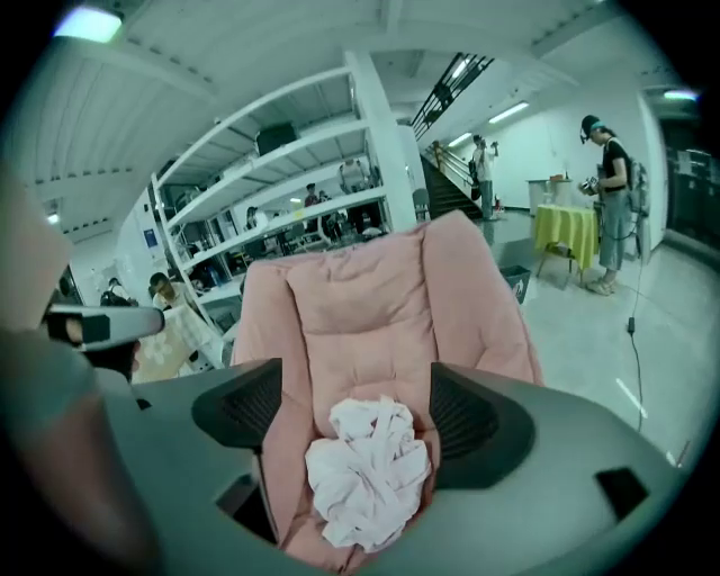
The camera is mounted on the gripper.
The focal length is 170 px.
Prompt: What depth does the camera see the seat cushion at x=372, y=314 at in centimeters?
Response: It's 40.8 cm away.

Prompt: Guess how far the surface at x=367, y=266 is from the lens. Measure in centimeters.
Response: I'd estimate 41.6 cm.

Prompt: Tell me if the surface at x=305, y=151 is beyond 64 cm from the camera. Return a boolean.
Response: true

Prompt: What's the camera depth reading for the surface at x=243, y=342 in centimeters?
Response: Approximately 36.5 cm.

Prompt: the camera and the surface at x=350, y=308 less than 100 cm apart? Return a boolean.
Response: true

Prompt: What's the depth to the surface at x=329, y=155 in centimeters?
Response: Roughly 117.6 cm.

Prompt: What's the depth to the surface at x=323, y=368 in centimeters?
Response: 40.8 cm, roughly.

